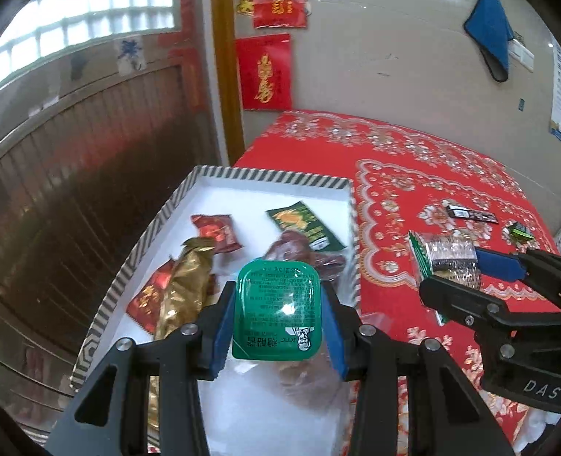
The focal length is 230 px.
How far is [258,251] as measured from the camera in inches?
9.64

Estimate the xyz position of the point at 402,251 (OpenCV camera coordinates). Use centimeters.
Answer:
(14.9, 2.8, 24.5)

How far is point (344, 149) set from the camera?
1.414 ft

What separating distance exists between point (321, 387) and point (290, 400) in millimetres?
27

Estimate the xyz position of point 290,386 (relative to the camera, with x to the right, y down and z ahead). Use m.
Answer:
(0.008, 0.126, 0.146)

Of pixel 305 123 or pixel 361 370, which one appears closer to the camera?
pixel 361 370

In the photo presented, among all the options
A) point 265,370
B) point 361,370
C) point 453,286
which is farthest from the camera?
point 265,370

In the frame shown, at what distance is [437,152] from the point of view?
47.0 centimetres

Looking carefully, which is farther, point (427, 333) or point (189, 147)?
point (189, 147)

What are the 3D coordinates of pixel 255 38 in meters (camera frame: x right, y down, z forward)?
(-0.072, -0.578, 0.503)

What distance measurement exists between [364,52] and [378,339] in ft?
2.329

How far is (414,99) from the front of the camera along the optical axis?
1.701ft

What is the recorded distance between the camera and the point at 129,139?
35.1 centimetres

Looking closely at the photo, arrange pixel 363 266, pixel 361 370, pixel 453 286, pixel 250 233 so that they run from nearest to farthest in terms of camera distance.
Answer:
pixel 361 370 → pixel 453 286 → pixel 363 266 → pixel 250 233

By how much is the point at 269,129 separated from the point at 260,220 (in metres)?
0.322

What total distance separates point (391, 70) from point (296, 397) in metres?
0.757

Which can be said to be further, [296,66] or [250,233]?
[296,66]

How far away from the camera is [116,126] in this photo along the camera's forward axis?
30.7 cm

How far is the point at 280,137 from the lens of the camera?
47.1 centimetres

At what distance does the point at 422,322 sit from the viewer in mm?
181

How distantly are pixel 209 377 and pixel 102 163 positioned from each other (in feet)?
1.365

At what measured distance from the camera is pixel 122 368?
0.048m

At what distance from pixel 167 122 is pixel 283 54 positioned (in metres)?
0.393
